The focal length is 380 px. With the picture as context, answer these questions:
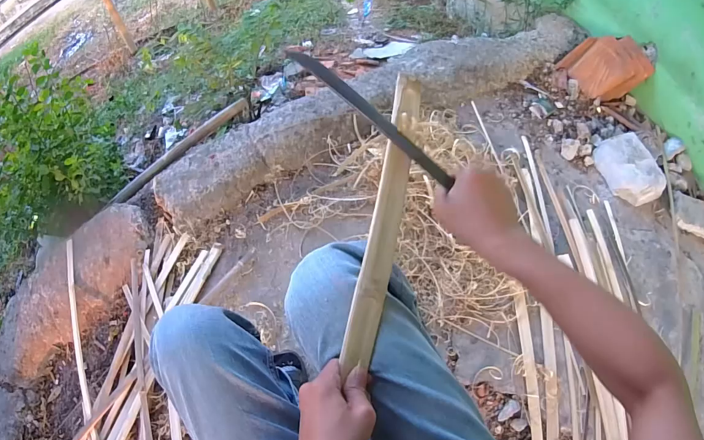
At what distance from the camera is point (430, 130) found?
1.04m

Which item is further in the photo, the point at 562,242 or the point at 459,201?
the point at 562,242

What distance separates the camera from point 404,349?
0.38 meters

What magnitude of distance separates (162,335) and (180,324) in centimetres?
3.0

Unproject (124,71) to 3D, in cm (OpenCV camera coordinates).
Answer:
(-173.0, -121.3, 239.0)

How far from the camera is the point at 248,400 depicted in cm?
36.6

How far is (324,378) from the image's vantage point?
0.33 meters

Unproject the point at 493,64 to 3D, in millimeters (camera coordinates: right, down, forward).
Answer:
(515, -585, 1242)

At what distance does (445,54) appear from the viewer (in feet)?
4.14

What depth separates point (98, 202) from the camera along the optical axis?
122.8cm

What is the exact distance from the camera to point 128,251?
0.97 meters

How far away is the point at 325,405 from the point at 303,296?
12.2 centimetres

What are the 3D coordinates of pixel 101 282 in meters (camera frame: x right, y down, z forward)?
(-0.740, 0.162, 0.932)

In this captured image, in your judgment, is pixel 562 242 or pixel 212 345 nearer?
pixel 212 345

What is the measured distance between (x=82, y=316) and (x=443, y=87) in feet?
4.48

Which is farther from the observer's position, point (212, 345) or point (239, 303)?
point (239, 303)

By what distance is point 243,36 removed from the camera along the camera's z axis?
4.644 ft

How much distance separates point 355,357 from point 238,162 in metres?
0.85

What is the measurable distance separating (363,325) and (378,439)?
13.6cm

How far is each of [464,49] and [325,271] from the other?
121.3cm

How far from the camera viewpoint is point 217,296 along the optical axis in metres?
0.94
